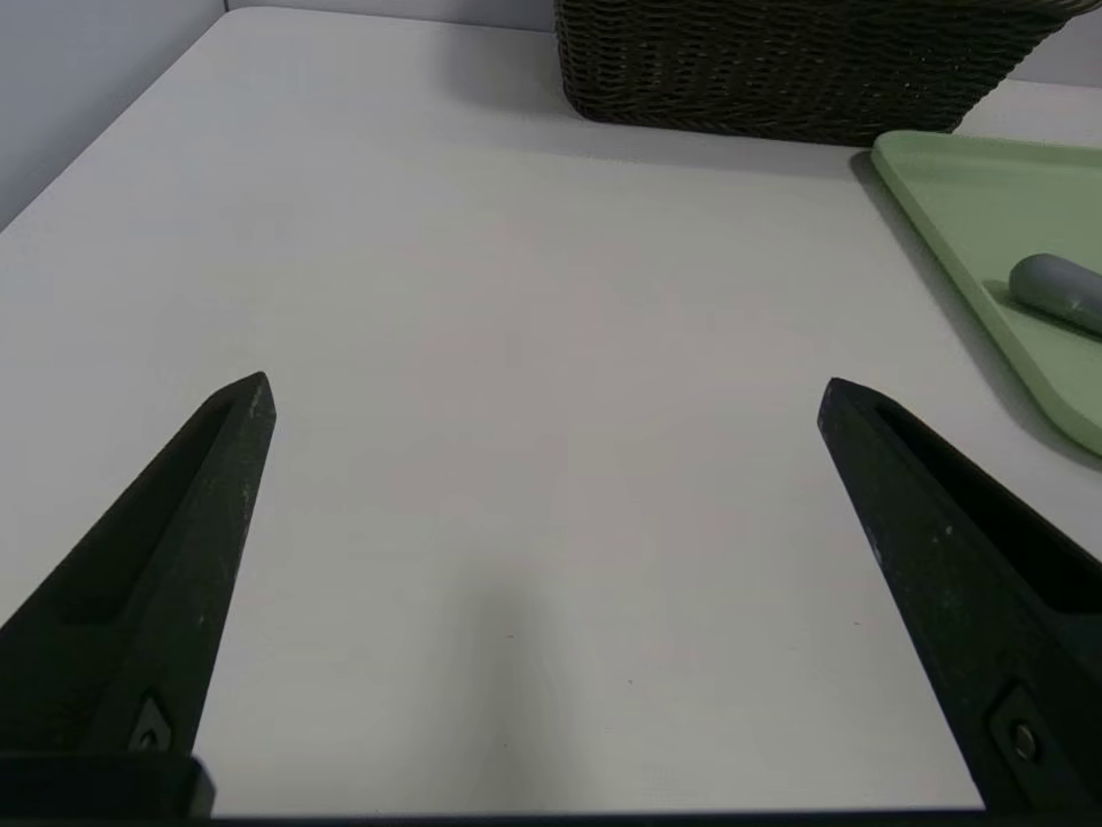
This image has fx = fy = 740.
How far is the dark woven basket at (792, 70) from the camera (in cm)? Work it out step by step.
Physical span: about 24.2 cm
Opposite edges: (561, 73), (1008, 73)
Apparent span = 1008 - 561 = 447 px
Depth = focal length * physical span / apparent span = 740 * 24.2 / 447 = 40.1 cm
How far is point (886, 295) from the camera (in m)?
0.328
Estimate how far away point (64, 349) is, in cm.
26.5
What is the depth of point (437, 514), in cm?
22.3
